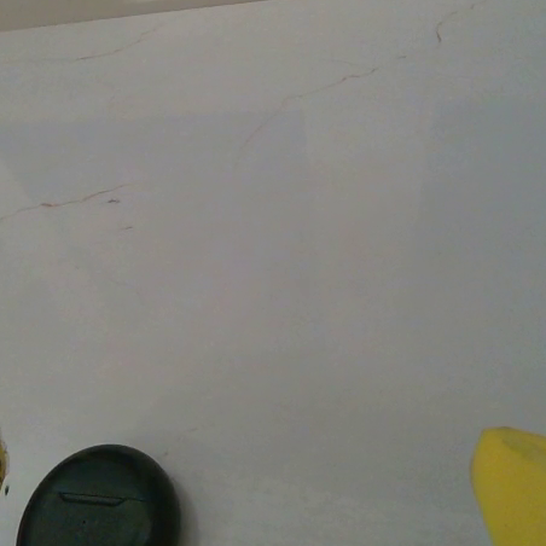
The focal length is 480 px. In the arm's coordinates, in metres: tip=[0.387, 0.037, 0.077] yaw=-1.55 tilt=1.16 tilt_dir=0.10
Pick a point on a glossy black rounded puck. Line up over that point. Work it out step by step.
Glossy black rounded puck: pixel (104, 511)
Going straight down, the gripper lands at: (274, 522)
Offset right in the image ≈ -0.046 m
Offset up in the image ≈ 0.001 m
Image right, in the arm's axes = (cos(yaw), sin(yaw)) = (cos(-1.55), sin(-1.55)) = (0.021, -1.000)
Image up, in the arm's axes = (-sin(yaw), cos(yaw)) = (1.000, 0.021)
Move = offset right × image right + offset up × image up = -0.046 × (0.021, -1.000) + 0.001 × (1.000, 0.021) = (0.000, 0.046) m
New position = tip + move = (0.387, 0.037) + (0.000, 0.046) = (0.387, 0.083) m
Length of the move = √(0.000² + 0.046²) = 0.046 m
Lined up before moving (within 0.02 m)? 0.046 ≥ 0.02, so no
